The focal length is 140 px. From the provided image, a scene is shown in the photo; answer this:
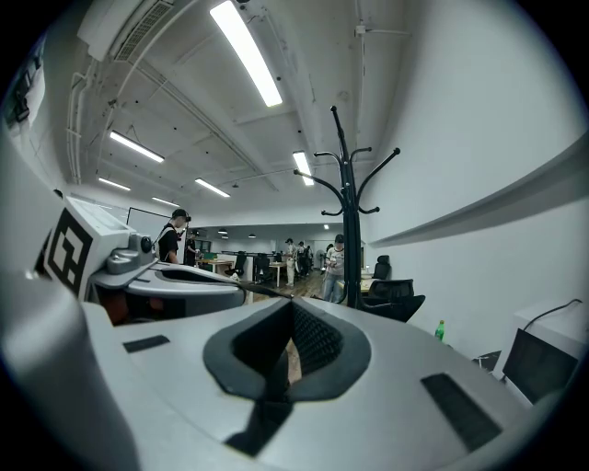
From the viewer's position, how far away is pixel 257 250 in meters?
4.844

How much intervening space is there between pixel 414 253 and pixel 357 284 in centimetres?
169.1

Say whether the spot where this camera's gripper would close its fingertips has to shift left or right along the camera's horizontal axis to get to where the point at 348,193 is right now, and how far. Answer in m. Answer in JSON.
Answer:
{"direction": "right", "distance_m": 0.194}

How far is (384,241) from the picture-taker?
8.321 feet

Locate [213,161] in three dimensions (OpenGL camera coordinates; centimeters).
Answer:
(-221.6, 191.3, -325.2)

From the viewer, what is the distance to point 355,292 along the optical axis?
414 millimetres

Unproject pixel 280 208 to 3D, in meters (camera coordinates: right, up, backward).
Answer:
(-0.468, 0.764, -4.511)

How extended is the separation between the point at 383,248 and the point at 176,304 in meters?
3.175

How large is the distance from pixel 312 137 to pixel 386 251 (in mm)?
2567

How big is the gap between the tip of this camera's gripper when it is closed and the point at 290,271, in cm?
438.3

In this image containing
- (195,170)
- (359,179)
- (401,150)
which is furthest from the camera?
(195,170)

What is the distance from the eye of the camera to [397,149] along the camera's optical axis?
1.073 ft

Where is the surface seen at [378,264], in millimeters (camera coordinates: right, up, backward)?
(1671, -653, -2490)

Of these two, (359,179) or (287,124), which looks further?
(359,179)

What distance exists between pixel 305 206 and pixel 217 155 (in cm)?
287.3

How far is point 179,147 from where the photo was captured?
255.8 centimetres

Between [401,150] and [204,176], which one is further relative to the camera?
[204,176]

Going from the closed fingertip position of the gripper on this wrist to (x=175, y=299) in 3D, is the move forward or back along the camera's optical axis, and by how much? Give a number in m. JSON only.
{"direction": "back", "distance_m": 0.031}

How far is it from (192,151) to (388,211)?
450.7 centimetres

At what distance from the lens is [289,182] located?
4.059 m

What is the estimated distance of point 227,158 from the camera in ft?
10.453

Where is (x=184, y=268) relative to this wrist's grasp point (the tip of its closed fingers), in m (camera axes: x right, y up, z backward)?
(-0.110, 0.014, -0.017)

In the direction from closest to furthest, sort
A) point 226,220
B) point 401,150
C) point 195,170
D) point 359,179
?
point 401,150, point 359,179, point 195,170, point 226,220

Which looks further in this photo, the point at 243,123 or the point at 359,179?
the point at 359,179

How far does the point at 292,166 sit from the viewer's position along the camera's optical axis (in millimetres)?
3414

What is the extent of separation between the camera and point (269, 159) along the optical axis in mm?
3156

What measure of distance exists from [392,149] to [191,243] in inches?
218.25
